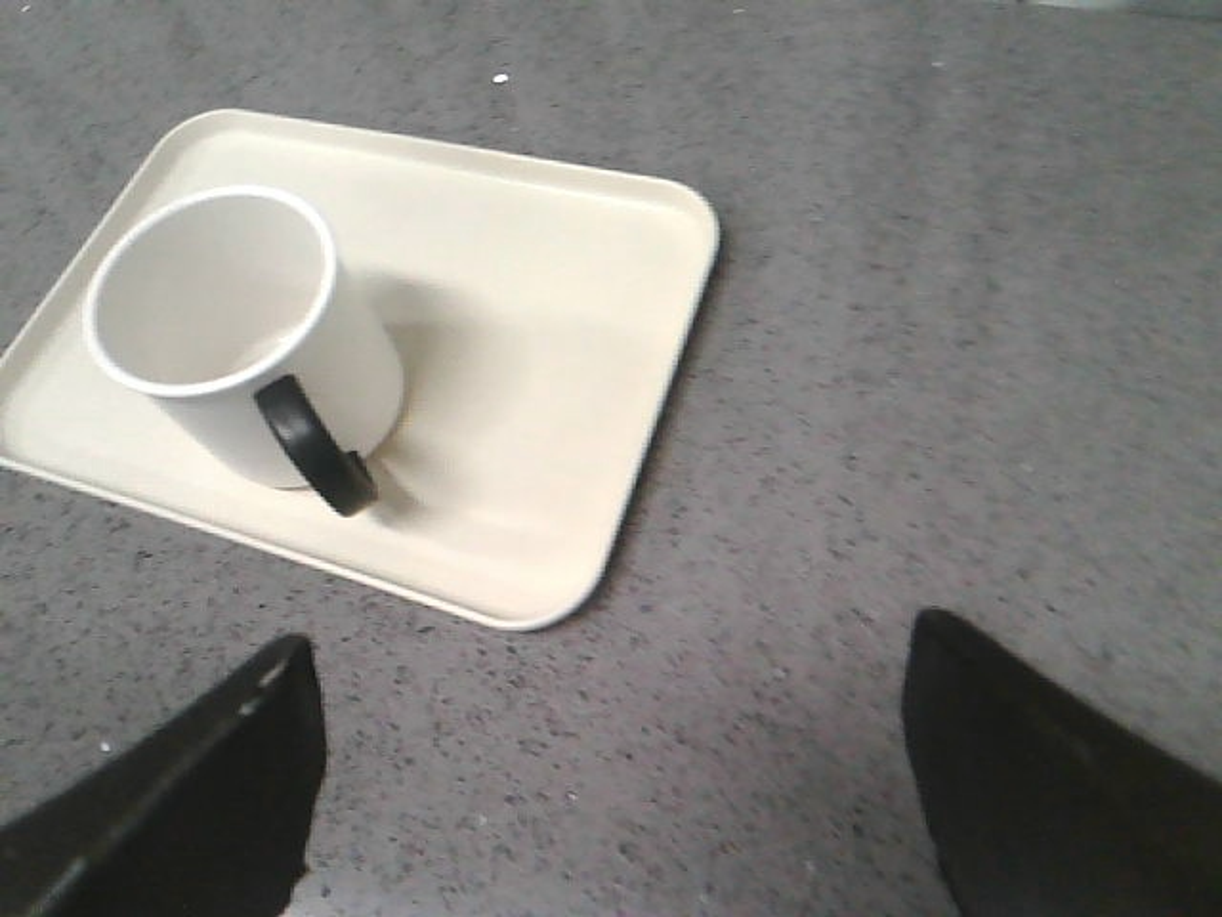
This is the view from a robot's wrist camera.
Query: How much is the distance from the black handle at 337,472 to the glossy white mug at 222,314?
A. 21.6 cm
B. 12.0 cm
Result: B.
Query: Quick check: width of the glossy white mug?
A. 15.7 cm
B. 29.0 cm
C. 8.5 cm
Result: C.
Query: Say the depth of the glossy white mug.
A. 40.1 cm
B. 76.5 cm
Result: A.
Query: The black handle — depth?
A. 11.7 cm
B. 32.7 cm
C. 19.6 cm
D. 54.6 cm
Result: B.
